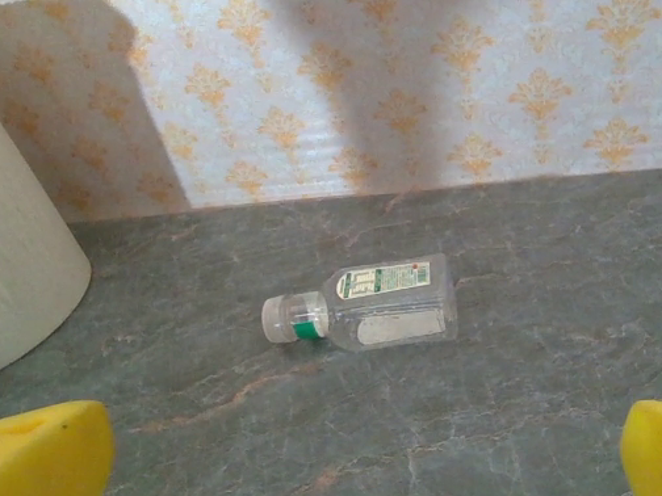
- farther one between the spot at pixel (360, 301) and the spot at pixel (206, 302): spot at pixel (206, 302)
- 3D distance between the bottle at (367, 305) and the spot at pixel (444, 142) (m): 0.240
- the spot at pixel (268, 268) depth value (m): 0.563
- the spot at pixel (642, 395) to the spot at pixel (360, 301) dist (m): 0.210
